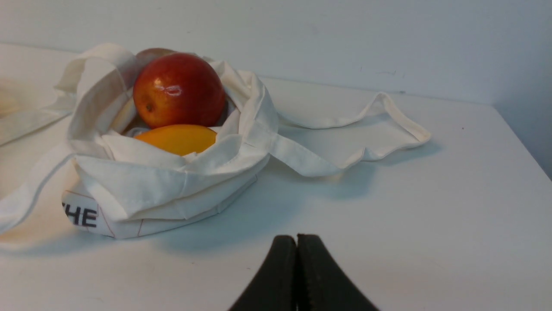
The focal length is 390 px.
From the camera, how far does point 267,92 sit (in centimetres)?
36.1

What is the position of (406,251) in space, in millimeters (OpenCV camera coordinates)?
(108, 77, 326)

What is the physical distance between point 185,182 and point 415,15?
1.382ft

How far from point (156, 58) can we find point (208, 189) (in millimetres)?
180

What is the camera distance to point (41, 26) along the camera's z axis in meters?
0.547

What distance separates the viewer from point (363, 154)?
0.401 m

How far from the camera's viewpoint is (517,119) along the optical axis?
609 mm

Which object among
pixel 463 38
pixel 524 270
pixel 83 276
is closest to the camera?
pixel 83 276

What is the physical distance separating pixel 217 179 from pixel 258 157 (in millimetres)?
48

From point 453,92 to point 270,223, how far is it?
15.88 inches

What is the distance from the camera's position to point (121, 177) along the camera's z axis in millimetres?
220

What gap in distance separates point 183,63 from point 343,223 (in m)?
0.199

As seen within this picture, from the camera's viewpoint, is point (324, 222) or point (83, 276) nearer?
point (83, 276)

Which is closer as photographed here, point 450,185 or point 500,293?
point 500,293

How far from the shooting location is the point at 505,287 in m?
0.313

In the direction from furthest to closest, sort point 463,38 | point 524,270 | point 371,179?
point 463,38, point 371,179, point 524,270

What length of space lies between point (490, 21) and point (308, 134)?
289 millimetres

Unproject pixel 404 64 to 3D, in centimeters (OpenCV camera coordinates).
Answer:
(18.3, -13.5, 55.9)

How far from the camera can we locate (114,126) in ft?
1.168

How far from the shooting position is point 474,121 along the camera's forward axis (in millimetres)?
546

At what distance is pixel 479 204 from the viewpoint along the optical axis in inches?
15.58

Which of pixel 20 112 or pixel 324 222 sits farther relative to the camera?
pixel 20 112

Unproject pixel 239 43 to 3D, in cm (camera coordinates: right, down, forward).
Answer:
(-5.2, -16.2, 55.0)
